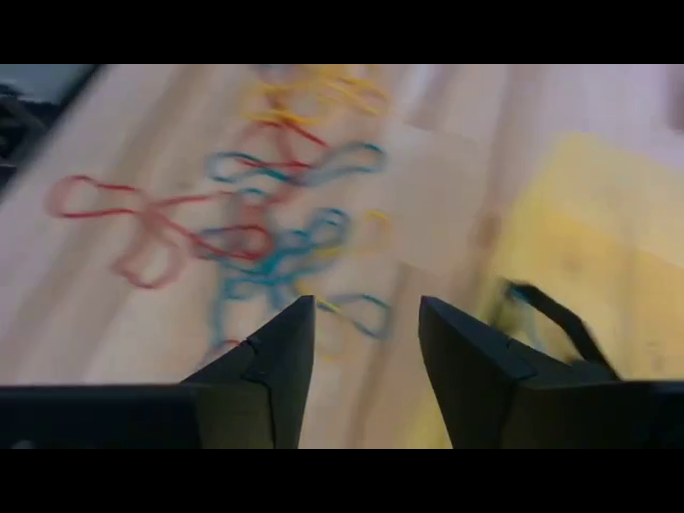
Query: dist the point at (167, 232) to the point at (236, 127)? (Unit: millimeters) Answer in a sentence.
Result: It's about 111 millimetres.
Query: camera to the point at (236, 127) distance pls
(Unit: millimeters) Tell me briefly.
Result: Maybe 308 millimetres.
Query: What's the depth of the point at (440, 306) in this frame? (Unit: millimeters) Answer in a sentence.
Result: That's 99 millimetres.
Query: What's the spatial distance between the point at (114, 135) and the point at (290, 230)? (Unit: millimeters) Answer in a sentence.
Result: They're about 183 millimetres apart.
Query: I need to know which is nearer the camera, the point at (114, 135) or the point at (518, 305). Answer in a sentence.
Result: The point at (518, 305) is the nearer one.
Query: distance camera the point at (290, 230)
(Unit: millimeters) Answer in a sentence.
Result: It's 273 millimetres away.
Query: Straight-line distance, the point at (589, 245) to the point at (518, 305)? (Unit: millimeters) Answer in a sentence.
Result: It's about 82 millimetres.
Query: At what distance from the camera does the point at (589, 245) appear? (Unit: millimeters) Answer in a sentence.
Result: It's roughly 274 millimetres from the lens.
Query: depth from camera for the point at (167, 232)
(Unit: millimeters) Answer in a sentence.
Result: It's roughly 271 millimetres from the lens.
